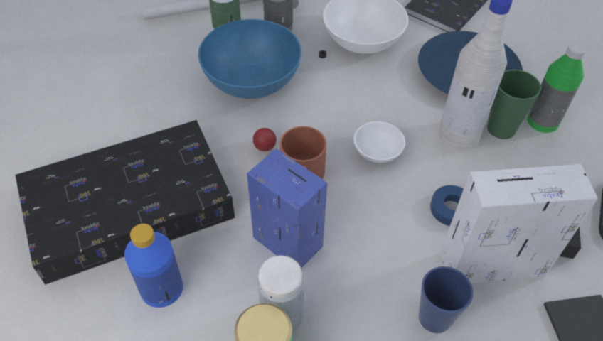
How much distance lies between the bottle at [476, 82] and the box at [287, 207], point to point? Reply in plain English. Answer: The straight-line distance between the bottle at [476, 82] and the box at [287, 207] is 384 mm.
How far away does the box at [287, 207] sit from the point where this was shot? Reply in plain English. Answer: The estimated depth of the box at [287, 207] from the camera is 829 mm.
Estimate the extra distance from the camera to the bowl at [365, 23] compared with the cup at [511, 107]. Reply in plain English. Answer: Measured from the camera, the bowl at [365, 23] sits behind the cup at [511, 107] by 270 mm.
What's the distance from my viewpoint to the spot at [151, 99]? Reply in plain English. Answer: Along the camera's viewing axis, the spot at [151, 99] is 1177 mm out.
I'm trying to figure out if the spot at [340, 21] or the bottle at [476, 82] is closer to the camera. Which? Reply in plain English. Answer: Checking the spot at [340, 21] against the bottle at [476, 82], the one with less depth is the bottle at [476, 82].
Depth estimate for the spot at [395, 28], please. Reply in plain English. Answer: Judging by eye, the spot at [395, 28] is 1278 mm from the camera.
